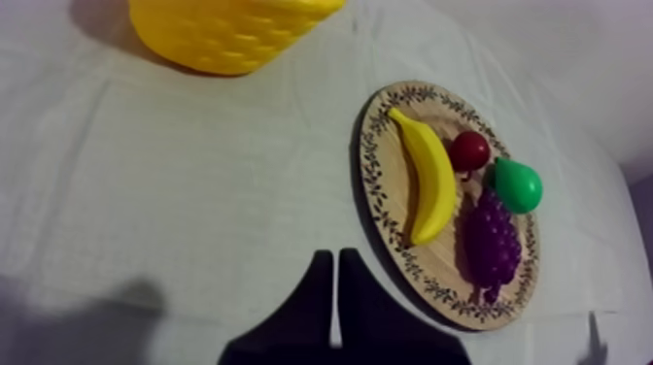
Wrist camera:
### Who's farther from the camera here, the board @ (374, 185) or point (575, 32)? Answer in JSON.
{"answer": "point (575, 32)"}

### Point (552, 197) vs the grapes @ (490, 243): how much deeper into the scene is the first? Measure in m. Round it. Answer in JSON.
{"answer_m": 0.23}

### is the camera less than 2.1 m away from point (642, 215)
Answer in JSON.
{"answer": true}

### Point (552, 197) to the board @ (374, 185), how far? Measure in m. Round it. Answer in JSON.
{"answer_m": 0.44}

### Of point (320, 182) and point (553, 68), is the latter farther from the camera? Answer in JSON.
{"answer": true}

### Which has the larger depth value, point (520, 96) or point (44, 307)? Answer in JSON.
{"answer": "point (520, 96)"}

